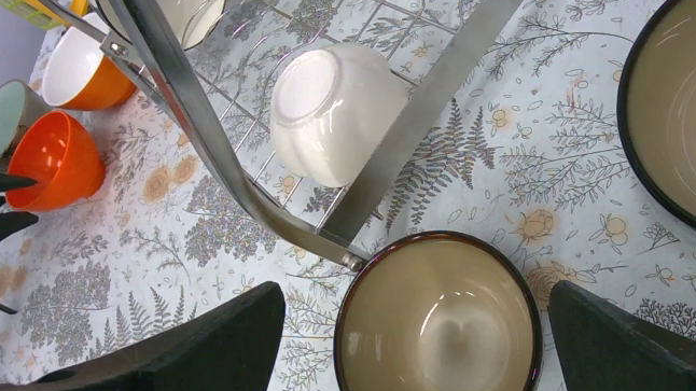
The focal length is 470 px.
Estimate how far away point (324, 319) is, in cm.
33.5
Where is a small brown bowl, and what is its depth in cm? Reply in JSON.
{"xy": [437, 334], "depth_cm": 28.3}
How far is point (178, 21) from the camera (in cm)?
44.3
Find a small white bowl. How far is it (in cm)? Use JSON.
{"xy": [338, 99], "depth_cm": 27.0}
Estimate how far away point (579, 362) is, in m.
0.122
